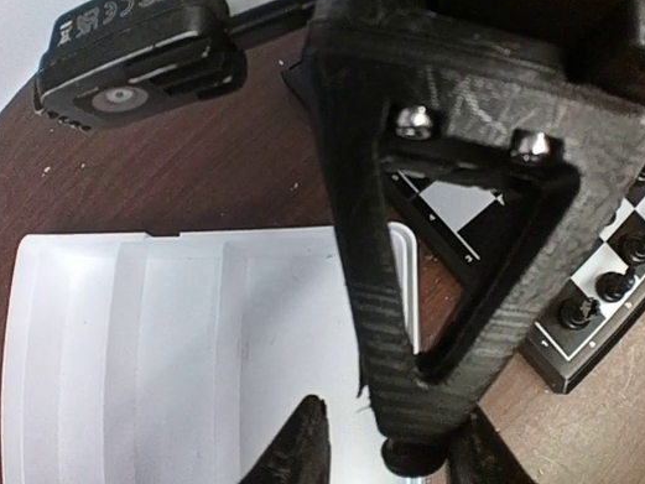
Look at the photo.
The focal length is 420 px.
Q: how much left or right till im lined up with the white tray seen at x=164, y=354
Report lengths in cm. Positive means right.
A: -14.3
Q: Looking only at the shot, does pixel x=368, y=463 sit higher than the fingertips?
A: no
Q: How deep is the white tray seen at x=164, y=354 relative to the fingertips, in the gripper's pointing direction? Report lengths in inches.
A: 4.2
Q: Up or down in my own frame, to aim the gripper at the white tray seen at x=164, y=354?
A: down
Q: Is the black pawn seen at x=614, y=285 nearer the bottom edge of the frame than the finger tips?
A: no
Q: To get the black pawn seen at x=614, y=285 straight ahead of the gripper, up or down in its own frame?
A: down
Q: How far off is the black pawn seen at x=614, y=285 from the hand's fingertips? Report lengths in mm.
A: 163
